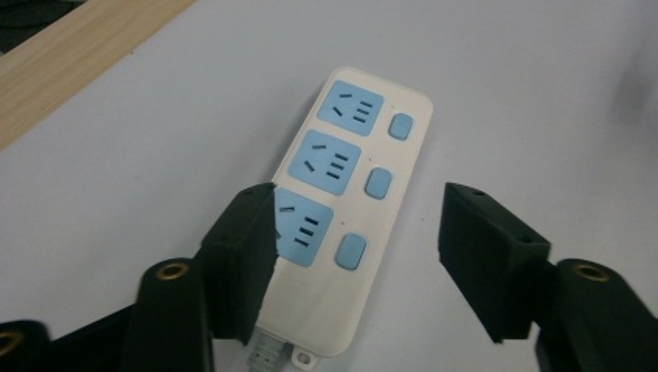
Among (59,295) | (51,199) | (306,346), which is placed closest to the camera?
(306,346)

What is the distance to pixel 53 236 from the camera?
0.19m

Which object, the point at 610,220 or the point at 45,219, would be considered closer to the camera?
the point at 45,219

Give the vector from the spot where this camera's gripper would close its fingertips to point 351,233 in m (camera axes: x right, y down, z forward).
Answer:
(0.002, 0.017, 0.060)

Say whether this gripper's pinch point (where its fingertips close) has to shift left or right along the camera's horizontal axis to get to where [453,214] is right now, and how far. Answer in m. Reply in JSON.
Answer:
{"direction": "right", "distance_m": 0.025}

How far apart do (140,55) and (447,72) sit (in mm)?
235

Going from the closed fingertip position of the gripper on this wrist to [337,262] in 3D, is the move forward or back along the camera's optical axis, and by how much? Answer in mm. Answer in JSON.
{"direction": "forward", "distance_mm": 54}

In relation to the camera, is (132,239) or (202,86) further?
(202,86)

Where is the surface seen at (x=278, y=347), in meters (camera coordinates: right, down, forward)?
(-0.024, 0.077, 0.159)

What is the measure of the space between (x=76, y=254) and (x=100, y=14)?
0.21 metres

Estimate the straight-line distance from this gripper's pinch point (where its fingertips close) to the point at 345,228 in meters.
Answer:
0.07

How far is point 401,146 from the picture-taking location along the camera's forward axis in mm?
199

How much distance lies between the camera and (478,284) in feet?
0.27

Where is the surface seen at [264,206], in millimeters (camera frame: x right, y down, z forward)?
(-17, 5, 88)

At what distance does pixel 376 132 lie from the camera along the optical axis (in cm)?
20.2

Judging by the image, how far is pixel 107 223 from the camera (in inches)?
7.75

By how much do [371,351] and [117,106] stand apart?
22.7cm

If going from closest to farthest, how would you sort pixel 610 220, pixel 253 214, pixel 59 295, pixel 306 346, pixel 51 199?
1. pixel 253 214
2. pixel 306 346
3. pixel 59 295
4. pixel 51 199
5. pixel 610 220

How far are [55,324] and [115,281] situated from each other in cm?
3.3

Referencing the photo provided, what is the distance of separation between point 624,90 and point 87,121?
40.5 centimetres

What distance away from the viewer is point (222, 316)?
71 mm

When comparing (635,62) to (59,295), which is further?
(635,62)

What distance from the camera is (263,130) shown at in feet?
0.75

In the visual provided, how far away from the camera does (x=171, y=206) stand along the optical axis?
204 millimetres

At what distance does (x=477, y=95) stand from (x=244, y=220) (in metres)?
0.24

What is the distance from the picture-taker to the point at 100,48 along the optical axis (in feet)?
0.88

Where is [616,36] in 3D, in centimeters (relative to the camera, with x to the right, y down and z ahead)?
(25.4, -13.3, 29.6)
